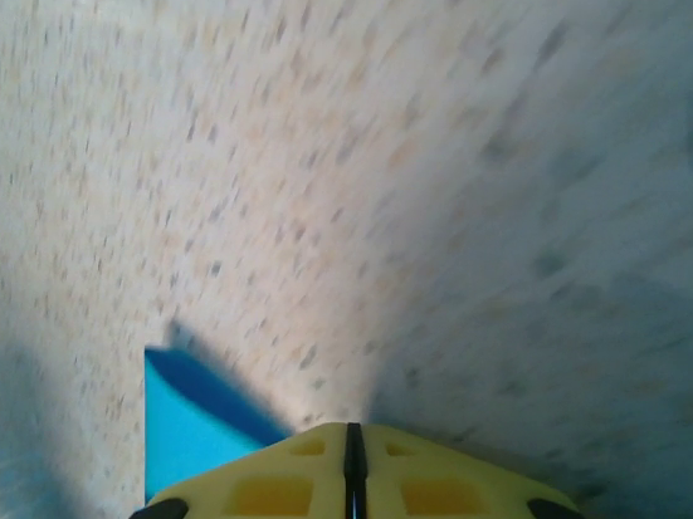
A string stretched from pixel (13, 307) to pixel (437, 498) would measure 23.5 centimetres.
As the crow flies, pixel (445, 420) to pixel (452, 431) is 0.2 centimetres.
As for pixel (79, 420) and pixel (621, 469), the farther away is pixel (79, 420).
